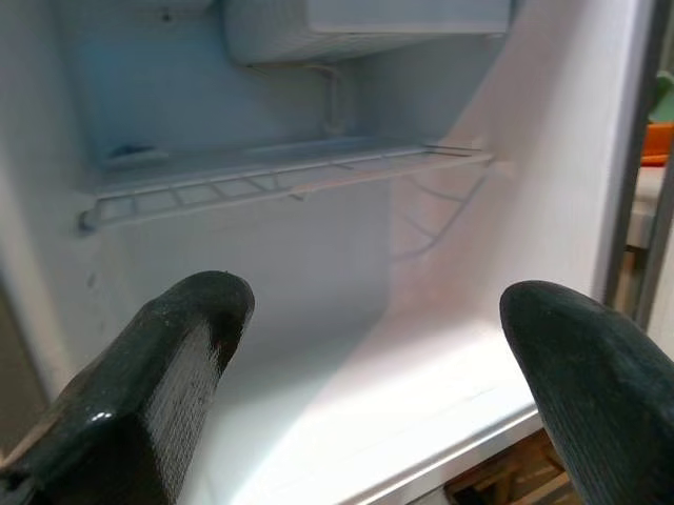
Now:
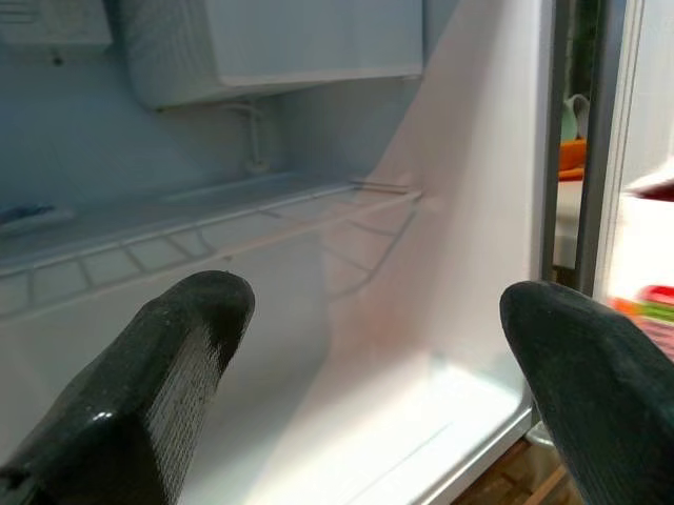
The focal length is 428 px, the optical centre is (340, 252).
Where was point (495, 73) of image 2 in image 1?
[583, 30]
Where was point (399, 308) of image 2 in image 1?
[459, 275]
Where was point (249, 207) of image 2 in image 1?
[323, 160]
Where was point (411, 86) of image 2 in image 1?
[494, 45]
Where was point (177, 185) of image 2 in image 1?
[259, 139]
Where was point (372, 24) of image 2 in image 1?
out of view
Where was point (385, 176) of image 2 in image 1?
[458, 140]
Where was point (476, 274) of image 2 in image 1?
[542, 242]
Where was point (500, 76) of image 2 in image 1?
[588, 33]
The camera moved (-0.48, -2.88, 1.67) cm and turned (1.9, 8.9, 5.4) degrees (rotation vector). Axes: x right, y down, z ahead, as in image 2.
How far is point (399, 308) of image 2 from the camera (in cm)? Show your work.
Same point in image 1: (459, 275)
Lens distortion: small
Corrected for the turn = (459, 275) rotated by (-1.9, -8.9, -5.4) degrees = (392, 280)
Disparity in y = 280 − 308 = -28 px
Pixels from centre = 280 − 252 = 28 px
Depth = (focal length × move down − pixels from centre × move ahead) ÷ disparity = (428 × (-2.88) − 28 × 1.67) ÷ (-28) = (-1232.64 − 46.76) ÷ (-28) = -1279.4 ÷ (-28) = 45.7 cm
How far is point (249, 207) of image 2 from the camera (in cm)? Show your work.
Same point in image 1: (323, 160)
Lens distortion: small
Corrected for the turn = (323, 160) rotated by (-1.9, -8.9, -5.4) degrees = (248, 178)
Disparity in y = 178 − 207 = -29 px
Pixels from centre = 178 − 252 = -74 px
Depth = (focal length × move down − pixels from centre × move ahead) ÷ disparity = (428 × (-2.88) − (-74) × 1.67) ÷ (-29) = (-1232.64 − (-123.58)) ÷ (-29) = -1109.06 ÷ (-29) = 38.2 cm
